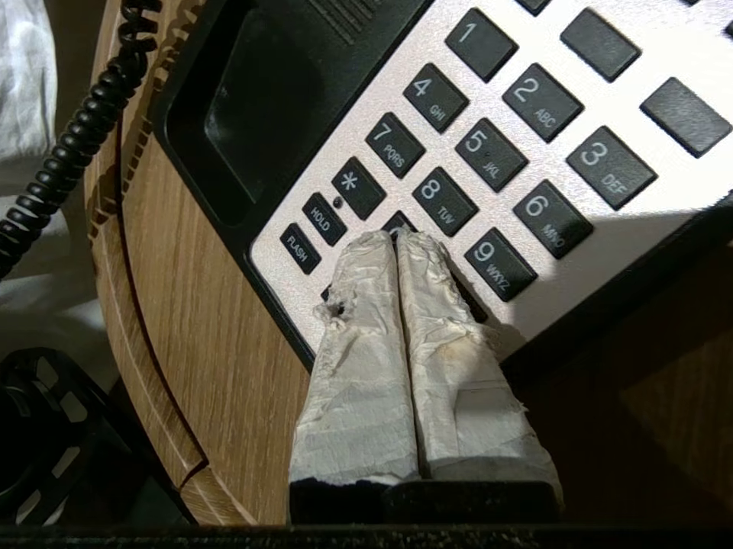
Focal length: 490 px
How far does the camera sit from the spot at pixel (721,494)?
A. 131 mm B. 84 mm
A.
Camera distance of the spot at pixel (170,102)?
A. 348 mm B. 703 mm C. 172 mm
C.
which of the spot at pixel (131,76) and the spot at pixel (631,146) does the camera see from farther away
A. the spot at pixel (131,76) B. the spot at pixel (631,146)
A.
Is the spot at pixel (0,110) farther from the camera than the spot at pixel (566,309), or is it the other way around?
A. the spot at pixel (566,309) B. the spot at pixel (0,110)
B.
